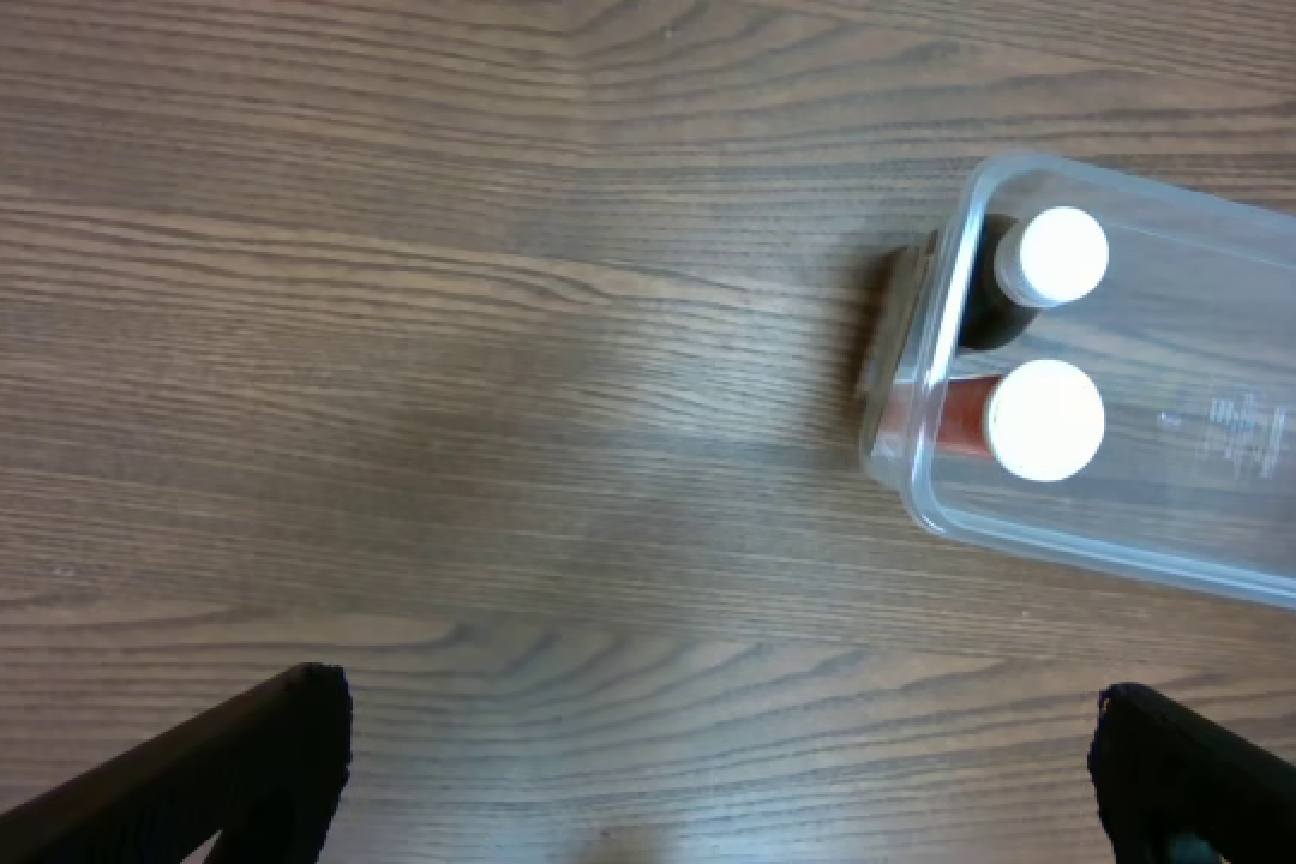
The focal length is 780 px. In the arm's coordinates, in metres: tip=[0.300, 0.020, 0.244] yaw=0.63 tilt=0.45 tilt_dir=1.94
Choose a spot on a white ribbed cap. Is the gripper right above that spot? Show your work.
White ribbed cap: pixel (1042, 421)
Where the gripper would land: (647, 496)
Gap right in the picture ≈ 0.105 m
Gap up in the picture ≈ 0.036 m
Picture right, in the arm's axes = (cos(yaw), sin(yaw)) = (cos(0.63), sin(0.63)) = (0.808, 0.589)
Picture up, in the arm's axes = (-sin(yaw), cos(yaw)) = (-0.589, 0.808)
Move = gap right × picture right + gap up × picture up = 0.105 × (0.808, 0.589) + 0.036 × (-0.589, 0.808) = (0.064, 0.091) m
Target = tip + move = (0.300, 0.020) + (0.064, 0.091) = (0.364, 0.111) m
Length of the move = √(0.064² + 0.091²) = 0.111 m
Lined up (within 0.02 m)? 0.111 ≥ 0.02, so no
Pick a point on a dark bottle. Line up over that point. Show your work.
Dark bottle: pixel (1042, 255)
Where the gripper would land: (647, 496)
Gap right in the picture ≈ 0.117 m
Gap up in the picture ≈ 0.086 m
Picture right, in the arm's axes = (cos(yaw), sin(yaw)) = (cos(0.63), sin(0.63)) = (0.808, 0.589)
Picture up, in the arm's axes = (-sin(yaw), cos(yaw)) = (-0.589, 0.808)
Move = gap right × picture right + gap up × picture up = 0.117 × (0.808, 0.589) + 0.086 × (-0.589, 0.808) = (0.044, 0.138) m
Target = tip + move = (0.300, 0.020) + (0.044, 0.138) = (0.344, 0.158) m
Length of the move = √(0.044² + 0.138²) = 0.145 m
Lined up before the move (within 0.02 m)? 0.145 ≥ 0.02, so no
